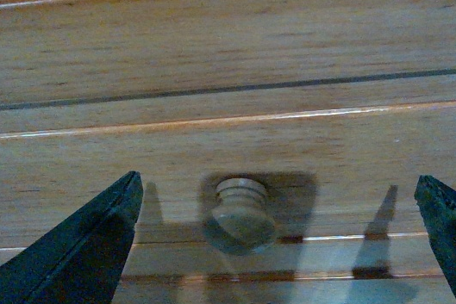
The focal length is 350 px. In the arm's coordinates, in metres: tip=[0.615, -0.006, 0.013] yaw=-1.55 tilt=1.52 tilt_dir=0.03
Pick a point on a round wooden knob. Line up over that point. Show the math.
Round wooden knob: at (240, 214)
Spot straight below the gripper: (277, 186)
Error right in the picture ≈ -0.012 m
Error up in the picture ≈ -0.002 m
Picture right, in the arm's axes = (cos(yaw), sin(yaw)) = (cos(-1.55), sin(-1.55)) = (0.021, -1.000)
Picture up, in the arm's axes = (-sin(yaw), cos(yaw)) = (1.000, 0.021)
Move = error right × picture right + error up × picture up = -0.012 × (0.021, -1.000) + (-0.002) × (1.000, 0.021) = (-0.002, 0.012) m
Goal = tip + move = (0.615, -0.006) + (-0.002, 0.012) = (0.613, 0.006) m
Distance to move = √((-0.002)² + 0.012²) = 0.012 m
Lined up before the move (within 0.02 m)? 0.012 < 0.02, so yes
